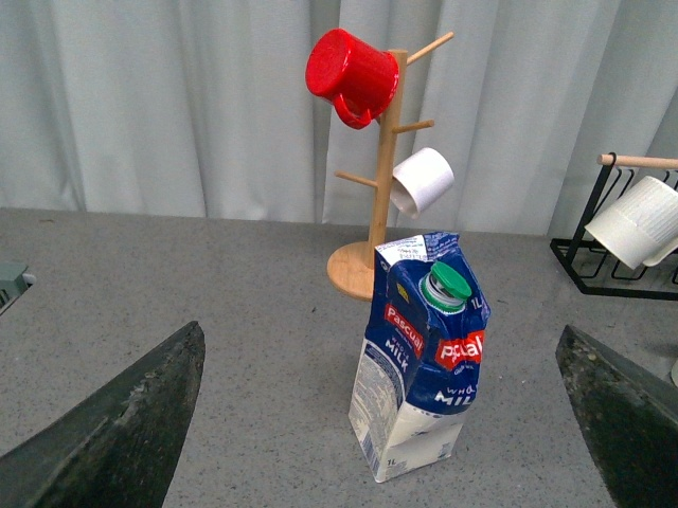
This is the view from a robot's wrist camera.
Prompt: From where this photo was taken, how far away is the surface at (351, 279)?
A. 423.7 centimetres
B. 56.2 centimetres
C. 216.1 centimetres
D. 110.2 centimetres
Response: B.

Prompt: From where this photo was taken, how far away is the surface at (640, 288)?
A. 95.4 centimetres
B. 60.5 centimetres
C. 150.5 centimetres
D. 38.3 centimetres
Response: B.

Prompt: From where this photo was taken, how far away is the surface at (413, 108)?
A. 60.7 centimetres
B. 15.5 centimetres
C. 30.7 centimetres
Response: A.

